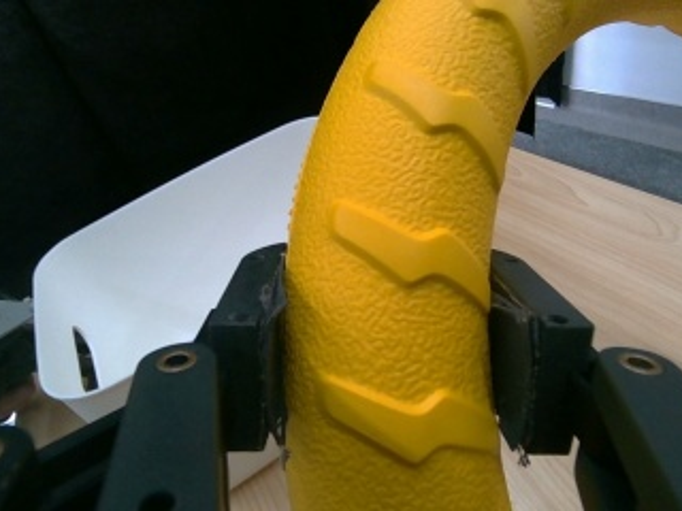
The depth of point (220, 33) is 1.285 m.
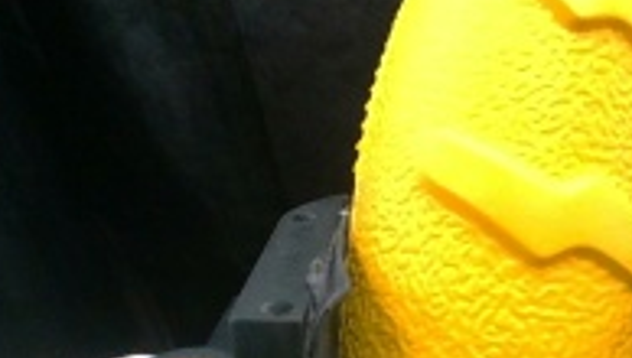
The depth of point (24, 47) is 1.237 m.
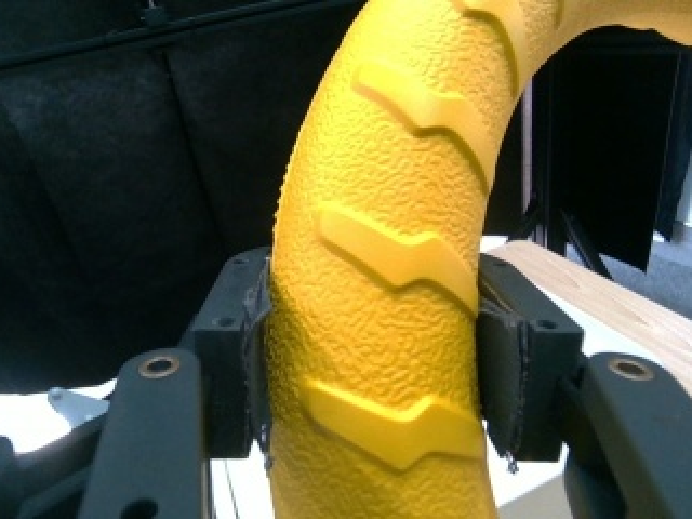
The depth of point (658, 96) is 1.163 m.
